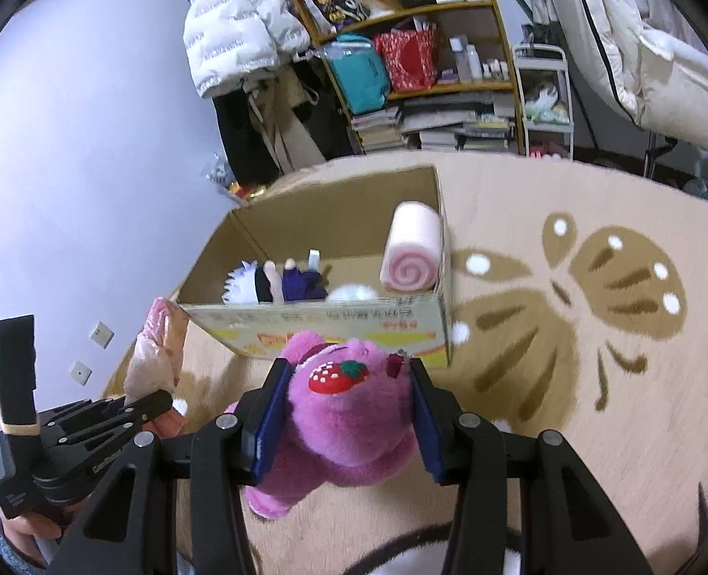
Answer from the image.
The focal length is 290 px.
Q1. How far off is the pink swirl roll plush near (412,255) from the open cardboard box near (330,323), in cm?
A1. about 9.4 cm

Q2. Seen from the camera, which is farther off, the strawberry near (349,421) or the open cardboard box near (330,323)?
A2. the open cardboard box

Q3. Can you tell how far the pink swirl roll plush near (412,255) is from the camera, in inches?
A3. about 9.5 in

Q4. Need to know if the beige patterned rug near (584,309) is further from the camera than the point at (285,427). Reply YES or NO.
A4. YES

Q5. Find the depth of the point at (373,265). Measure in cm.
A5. about 33.7 cm

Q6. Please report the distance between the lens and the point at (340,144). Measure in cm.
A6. about 119.6 cm

